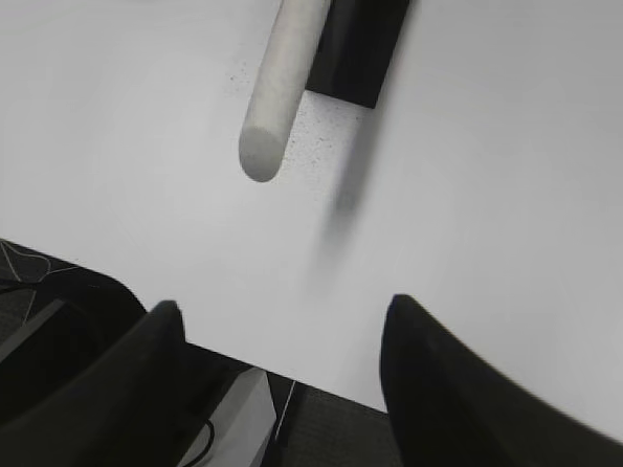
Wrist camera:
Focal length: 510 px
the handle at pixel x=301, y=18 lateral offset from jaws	Right by 9 mm
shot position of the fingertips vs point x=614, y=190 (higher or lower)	Lower
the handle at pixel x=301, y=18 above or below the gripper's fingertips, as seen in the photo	Above
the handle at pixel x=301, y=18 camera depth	197 mm
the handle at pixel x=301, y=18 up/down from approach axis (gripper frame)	Up by 66 mm
